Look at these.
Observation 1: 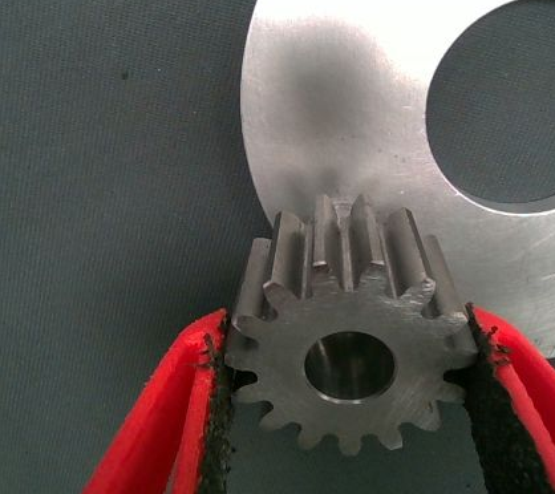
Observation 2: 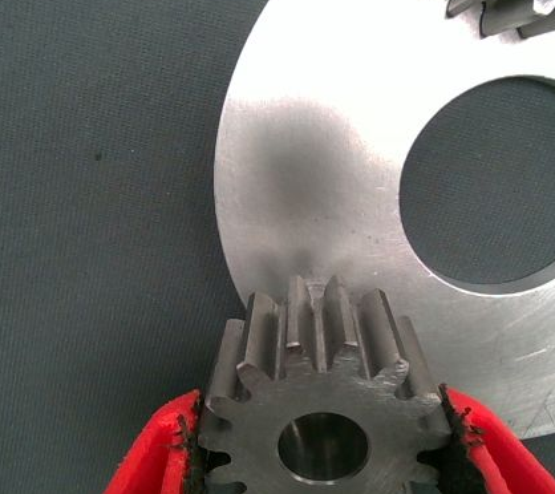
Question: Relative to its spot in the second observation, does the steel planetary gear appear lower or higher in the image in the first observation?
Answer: Higher.

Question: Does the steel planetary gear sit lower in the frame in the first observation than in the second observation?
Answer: No.

